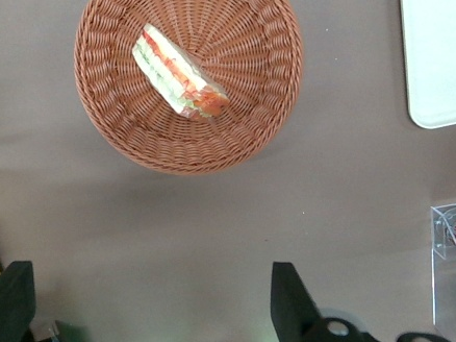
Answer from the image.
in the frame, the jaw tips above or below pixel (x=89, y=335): above
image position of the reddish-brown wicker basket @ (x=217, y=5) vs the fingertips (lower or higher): higher
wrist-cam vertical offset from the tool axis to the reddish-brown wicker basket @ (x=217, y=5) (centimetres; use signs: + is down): -16
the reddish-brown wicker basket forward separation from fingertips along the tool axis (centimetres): 41
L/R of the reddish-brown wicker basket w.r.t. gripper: right
